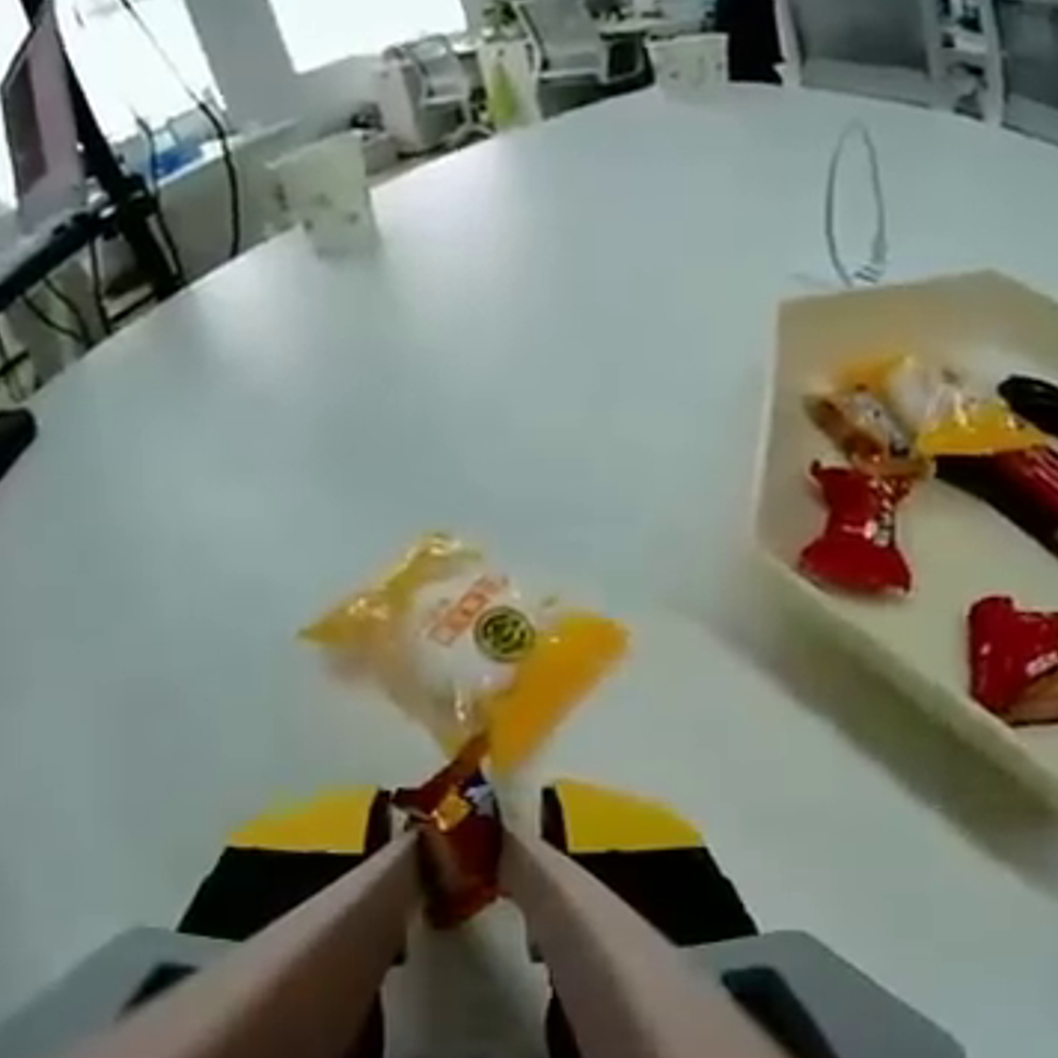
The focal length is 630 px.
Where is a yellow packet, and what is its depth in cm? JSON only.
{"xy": [474, 655], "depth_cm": 14.3}
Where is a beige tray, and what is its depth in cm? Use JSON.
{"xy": [970, 563], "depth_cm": 13.0}
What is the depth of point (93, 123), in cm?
54.5
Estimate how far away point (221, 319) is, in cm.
40.9
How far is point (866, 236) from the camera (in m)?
0.28
